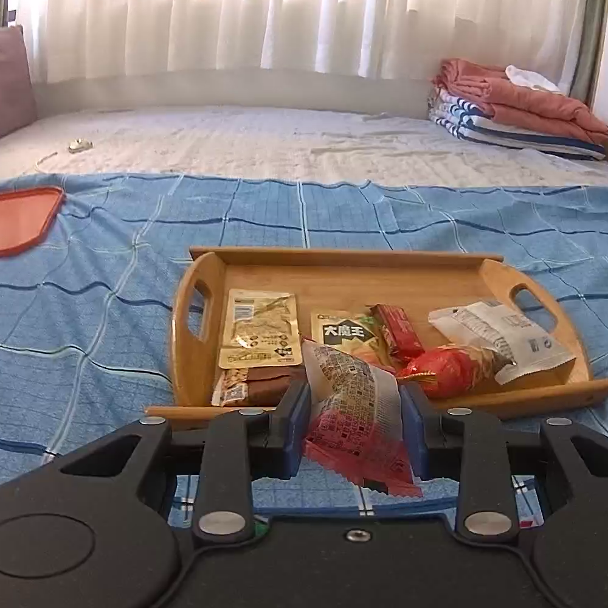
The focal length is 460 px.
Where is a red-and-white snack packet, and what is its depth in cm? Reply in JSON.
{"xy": [358, 416], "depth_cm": 14.2}
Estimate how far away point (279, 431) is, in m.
0.100
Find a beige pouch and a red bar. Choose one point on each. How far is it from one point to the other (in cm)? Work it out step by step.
Beige pouch: pixel (259, 328), depth ≈ 38.6 cm
Red bar: pixel (400, 329), depth ≈ 39.6 cm
Gap in the image plane ≈ 12.3 cm
Depth gap = 39.6 − 38.6 = 1.0 cm
Distance = √(gap in the image plane² + depth gap²) = √(12.3² + 1.0²) = 12.3 cm
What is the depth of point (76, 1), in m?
1.165
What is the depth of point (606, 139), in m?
1.360
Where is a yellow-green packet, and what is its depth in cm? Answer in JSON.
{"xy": [343, 334], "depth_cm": 39.5}
